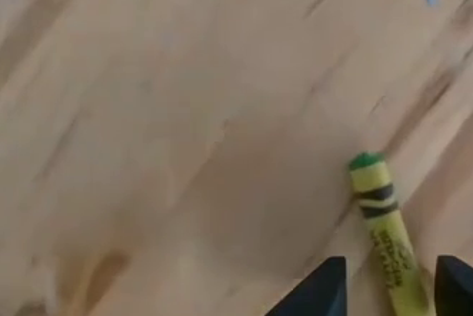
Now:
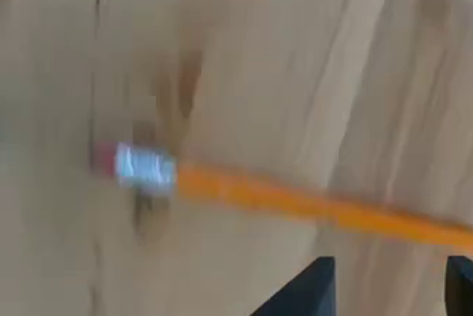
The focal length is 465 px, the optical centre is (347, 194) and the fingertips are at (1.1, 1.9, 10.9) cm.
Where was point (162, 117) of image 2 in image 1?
[60, 306]
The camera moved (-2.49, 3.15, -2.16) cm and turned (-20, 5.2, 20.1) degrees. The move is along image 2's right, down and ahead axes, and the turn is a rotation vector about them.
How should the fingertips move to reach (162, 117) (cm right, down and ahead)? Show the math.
Same point in image 1: (60, 306)
Lens distortion: small
Without the rotation = (60, 306) rotated by (20, -5.2, -20.1) degrees = (47, 245)
Disparity in y = 245 - 117 = 128 px
Pixels from centre = 245 - 194 = 51 px
Depth = (focal length * move down - pixels from centre * move ahead) / disparity = (465 * 3.15 - 51 * (-2.16)) / 128 = (1464.75 - (-110.16)) / 128 = 1574.91 / 128 = 12.3 cm
Right of the camera = (x - centre x) * depth / focal length = (162 - 347) * 12.3 / 465 = -4.9 cm
Down from the camera = (y - centre y) * depth / focal length = (117 - 194) * 12.3 / 465 = -2.0 cm
From the fingertips = (right, down, depth) - fingertips = (-4.9, -2.0, 12.3) - (1.1, 1.9, 10.9) = (-6.0, -3.9, 1.4) cm
Between the fingers? no
